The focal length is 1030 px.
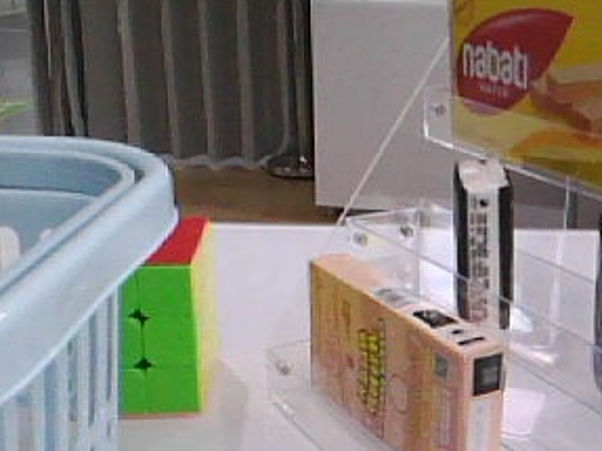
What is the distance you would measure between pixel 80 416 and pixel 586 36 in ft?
0.940

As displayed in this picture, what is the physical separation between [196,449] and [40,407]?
255 millimetres

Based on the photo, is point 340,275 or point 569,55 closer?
point 569,55

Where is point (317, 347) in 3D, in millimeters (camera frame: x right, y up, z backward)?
(10, -69, -587)

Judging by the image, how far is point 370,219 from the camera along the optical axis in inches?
24.42

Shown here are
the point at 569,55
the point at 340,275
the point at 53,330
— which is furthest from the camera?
the point at 340,275

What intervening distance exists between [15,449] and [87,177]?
133 millimetres

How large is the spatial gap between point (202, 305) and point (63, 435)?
26.3 cm

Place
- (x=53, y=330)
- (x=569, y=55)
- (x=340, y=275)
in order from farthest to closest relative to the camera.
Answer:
(x=340, y=275) → (x=569, y=55) → (x=53, y=330)

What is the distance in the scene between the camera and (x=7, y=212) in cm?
40.9

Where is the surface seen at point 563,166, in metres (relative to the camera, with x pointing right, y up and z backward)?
(0.131, 0.030, -0.509)

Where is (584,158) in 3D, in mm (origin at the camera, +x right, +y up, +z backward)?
(137, 33, -494)

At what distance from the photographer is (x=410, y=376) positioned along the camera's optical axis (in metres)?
0.493

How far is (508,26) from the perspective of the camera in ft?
1.732

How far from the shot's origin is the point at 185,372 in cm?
58.0

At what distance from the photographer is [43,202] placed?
1.329 feet

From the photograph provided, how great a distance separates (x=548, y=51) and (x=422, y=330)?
151 mm

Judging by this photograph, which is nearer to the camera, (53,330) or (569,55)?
(53,330)

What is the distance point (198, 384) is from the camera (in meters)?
0.583

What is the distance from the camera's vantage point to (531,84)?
0.519m

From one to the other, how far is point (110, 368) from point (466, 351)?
16.0 cm

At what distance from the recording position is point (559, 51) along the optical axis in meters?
0.497
